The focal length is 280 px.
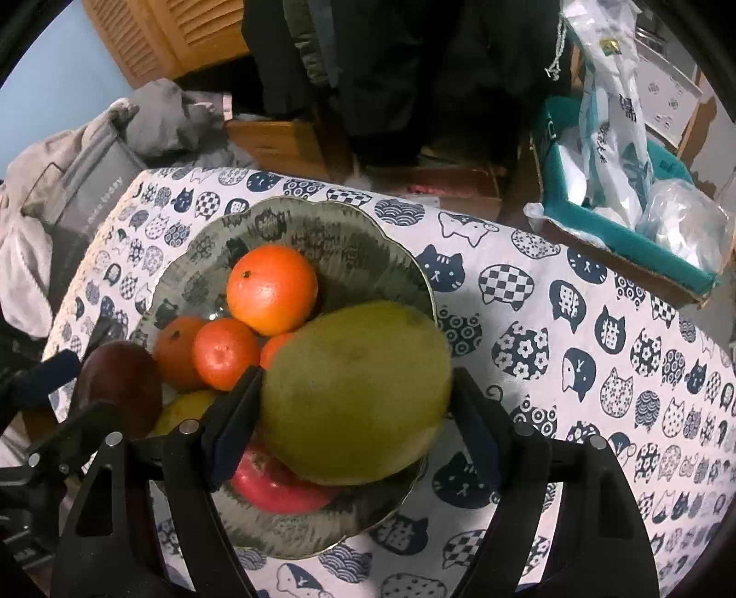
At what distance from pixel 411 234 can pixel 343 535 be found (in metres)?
0.204

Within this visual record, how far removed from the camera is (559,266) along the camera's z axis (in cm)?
16.5

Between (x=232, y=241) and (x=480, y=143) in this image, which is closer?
(x=232, y=241)

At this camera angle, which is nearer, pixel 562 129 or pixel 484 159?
pixel 562 129

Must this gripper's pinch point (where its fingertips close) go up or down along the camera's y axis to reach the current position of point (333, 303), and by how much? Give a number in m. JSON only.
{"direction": "up", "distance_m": 0.032}

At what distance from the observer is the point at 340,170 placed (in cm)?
70.4

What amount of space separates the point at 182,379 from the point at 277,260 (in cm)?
11.0

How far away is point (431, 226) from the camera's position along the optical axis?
207 millimetres

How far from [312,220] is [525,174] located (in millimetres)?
339

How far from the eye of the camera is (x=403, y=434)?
8.2cm

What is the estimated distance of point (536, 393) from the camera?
5.58 inches

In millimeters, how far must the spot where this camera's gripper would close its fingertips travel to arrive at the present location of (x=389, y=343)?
45

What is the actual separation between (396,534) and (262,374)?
0.132 meters

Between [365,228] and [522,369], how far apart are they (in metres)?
0.151

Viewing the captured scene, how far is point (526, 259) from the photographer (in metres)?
0.177

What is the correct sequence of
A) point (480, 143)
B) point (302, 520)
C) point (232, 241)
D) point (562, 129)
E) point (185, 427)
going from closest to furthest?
point (185, 427), point (302, 520), point (232, 241), point (562, 129), point (480, 143)

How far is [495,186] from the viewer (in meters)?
0.477

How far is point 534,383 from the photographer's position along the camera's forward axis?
144 millimetres

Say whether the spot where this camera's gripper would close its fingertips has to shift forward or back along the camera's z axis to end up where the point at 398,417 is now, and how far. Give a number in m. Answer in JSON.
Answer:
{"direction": "back", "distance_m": 0.047}

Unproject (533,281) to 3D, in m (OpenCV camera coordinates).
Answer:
(0.123, -0.011, 0.168)

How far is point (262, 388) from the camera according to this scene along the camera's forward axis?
0.097 m

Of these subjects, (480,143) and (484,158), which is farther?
(484,158)

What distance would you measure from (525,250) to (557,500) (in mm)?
183

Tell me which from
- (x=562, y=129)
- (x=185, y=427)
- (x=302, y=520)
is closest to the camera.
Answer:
(x=185, y=427)

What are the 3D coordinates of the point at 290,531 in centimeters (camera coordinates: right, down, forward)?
(-4.7, 16.7, 14.8)

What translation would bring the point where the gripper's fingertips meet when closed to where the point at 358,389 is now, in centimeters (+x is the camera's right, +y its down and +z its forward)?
(0.0, -0.9, -4.6)

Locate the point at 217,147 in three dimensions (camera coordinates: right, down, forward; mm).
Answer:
(-393, -426, 658)
